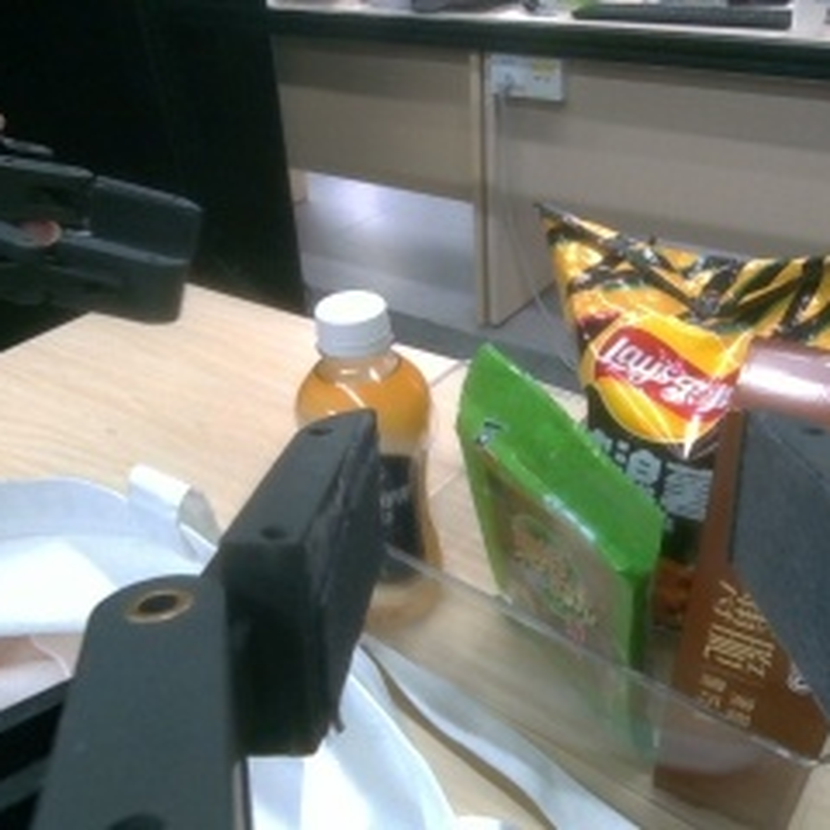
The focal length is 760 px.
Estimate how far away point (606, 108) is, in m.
1.542
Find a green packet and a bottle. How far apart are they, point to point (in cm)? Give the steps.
Green packet: at (568, 517), depth ~ 25.5 cm
Bottle: at (364, 375), depth ~ 30.5 cm
Gap across the image ~ 9.2 cm
Depth gap = 30.5 - 25.5 = 5.0 cm
Distance = sqrt(gap across the image**2 + depth gap**2) = sqrt(9.2**2 + 5.0**2) = 10.5 cm
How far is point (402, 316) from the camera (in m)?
2.025
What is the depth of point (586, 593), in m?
0.273
